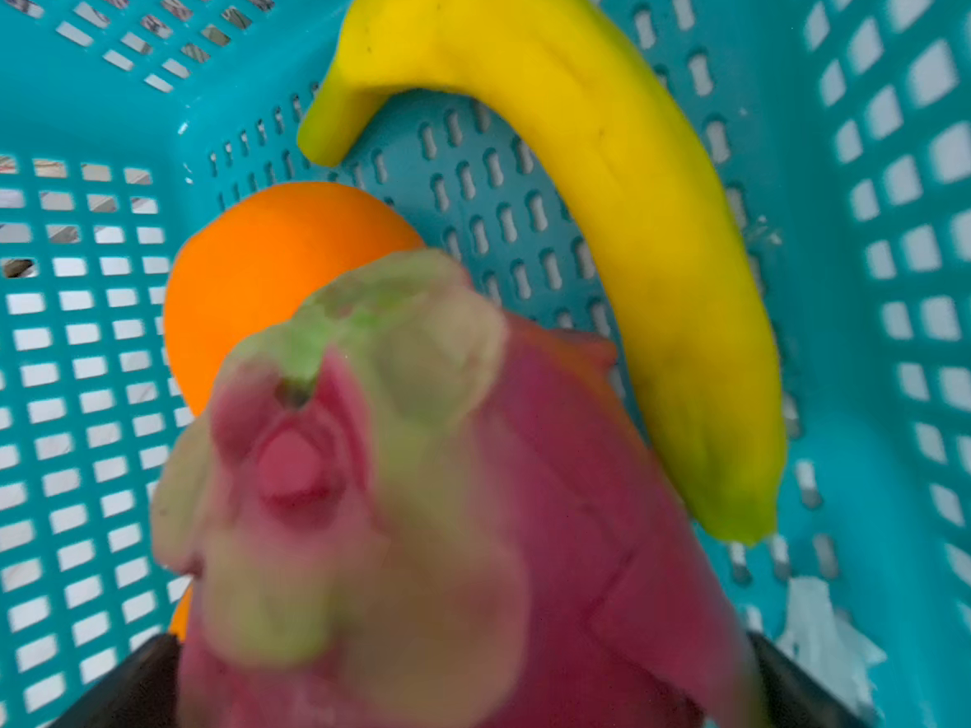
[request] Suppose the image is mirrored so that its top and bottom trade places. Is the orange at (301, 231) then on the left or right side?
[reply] Left
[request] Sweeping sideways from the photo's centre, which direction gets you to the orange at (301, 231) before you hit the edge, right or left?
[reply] Left
